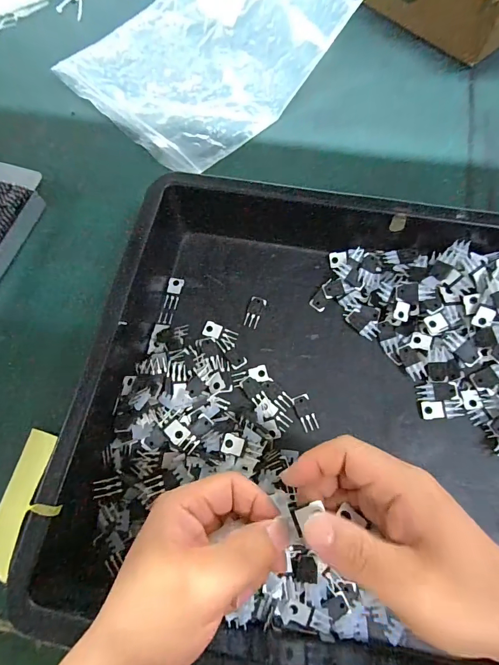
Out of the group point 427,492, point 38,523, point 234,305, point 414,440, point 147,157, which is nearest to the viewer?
point 427,492

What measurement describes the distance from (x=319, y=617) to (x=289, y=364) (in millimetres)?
201

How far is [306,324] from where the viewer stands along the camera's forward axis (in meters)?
0.375

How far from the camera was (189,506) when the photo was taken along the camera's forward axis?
0.691ft

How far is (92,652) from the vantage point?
0.179 meters

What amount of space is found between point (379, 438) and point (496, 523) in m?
0.111

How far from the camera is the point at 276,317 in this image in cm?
37.7

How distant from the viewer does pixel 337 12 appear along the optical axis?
0.471 m

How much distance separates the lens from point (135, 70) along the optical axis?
20.65 inches

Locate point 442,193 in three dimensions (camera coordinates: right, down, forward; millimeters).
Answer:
(229, -164, 439)

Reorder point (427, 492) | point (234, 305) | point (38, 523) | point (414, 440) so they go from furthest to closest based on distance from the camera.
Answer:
point (234, 305)
point (414, 440)
point (38, 523)
point (427, 492)

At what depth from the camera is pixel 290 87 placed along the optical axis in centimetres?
49.0

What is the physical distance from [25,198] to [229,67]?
1.072 ft

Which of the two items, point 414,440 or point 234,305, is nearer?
point 414,440

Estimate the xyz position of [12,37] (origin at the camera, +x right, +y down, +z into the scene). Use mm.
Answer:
(-372, -462, 582)

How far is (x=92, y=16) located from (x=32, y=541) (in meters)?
0.745

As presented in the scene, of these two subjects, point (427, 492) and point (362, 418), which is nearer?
point (427, 492)

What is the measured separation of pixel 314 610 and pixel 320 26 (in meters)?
0.633

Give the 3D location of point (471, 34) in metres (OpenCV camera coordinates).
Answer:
(0.279, -0.374, 0.466)

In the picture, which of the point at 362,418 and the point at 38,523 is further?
the point at 362,418

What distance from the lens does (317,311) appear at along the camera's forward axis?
37.6 centimetres

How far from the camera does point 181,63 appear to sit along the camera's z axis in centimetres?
52.7

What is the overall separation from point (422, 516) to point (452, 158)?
42.9 centimetres
